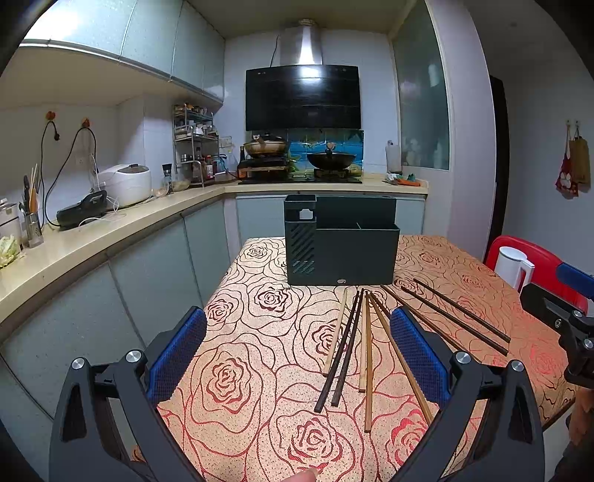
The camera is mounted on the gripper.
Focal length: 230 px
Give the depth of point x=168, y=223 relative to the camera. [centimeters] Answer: About 75.9 centimeters.
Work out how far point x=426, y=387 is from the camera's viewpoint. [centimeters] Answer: About 6.4 centimeters.
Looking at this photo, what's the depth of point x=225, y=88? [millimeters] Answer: About 1490 millimeters.
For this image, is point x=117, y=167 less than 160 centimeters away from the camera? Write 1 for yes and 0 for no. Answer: 1
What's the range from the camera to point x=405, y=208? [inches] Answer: About 47.3 inches.
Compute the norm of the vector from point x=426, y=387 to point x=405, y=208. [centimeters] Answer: About 130.2 centimeters.
